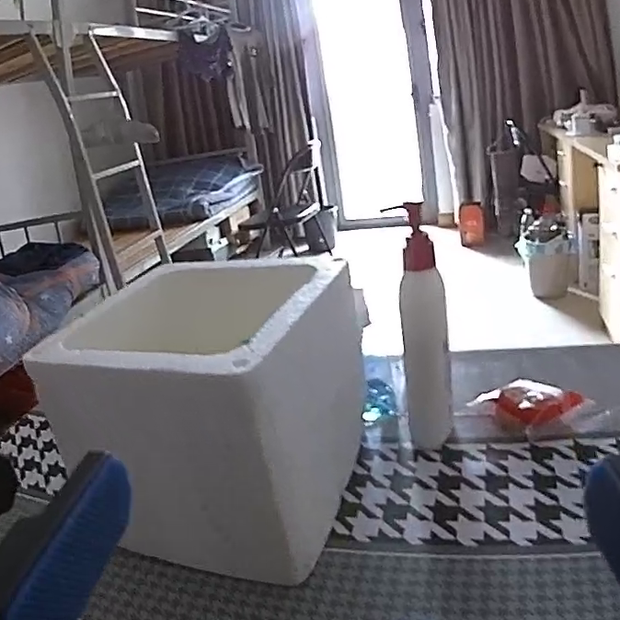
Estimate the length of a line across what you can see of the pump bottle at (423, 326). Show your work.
Physical size ≈ 19.4 cm
Opposite edges: (415, 205), (433, 450)
Size in pixels = √((433 - 415)² + (450 - 205)²) = 246 px
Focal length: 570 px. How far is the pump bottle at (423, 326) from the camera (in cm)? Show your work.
Depth = focal length · physical size / size in pixels = 570 · 19.4 / 246 = 45.0 cm
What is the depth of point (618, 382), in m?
0.492
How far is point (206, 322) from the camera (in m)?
0.439
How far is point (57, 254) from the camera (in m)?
1.842
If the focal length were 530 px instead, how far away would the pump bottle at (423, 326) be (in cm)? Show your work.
Depth = focal length · physical size / size in pixels = 530 · 19.4 / 246 = 41.8 cm
